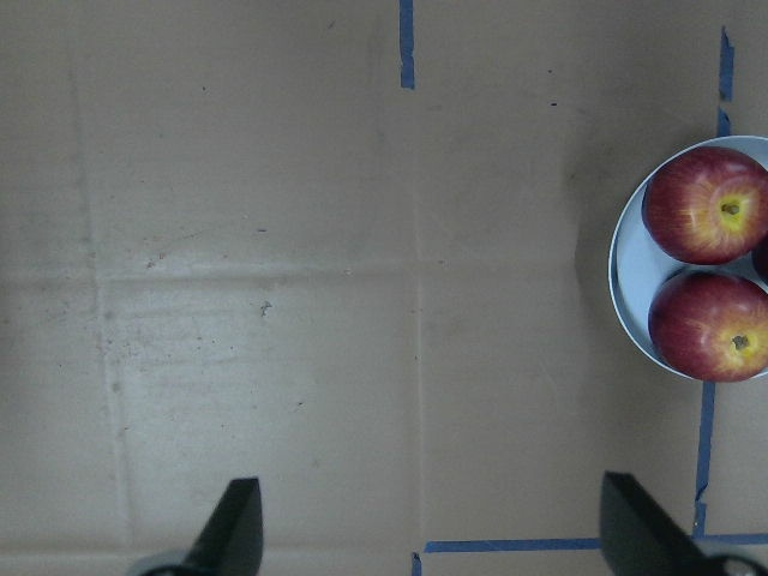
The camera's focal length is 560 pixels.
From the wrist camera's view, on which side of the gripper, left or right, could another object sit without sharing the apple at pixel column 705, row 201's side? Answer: left
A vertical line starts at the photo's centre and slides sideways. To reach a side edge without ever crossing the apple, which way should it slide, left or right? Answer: left
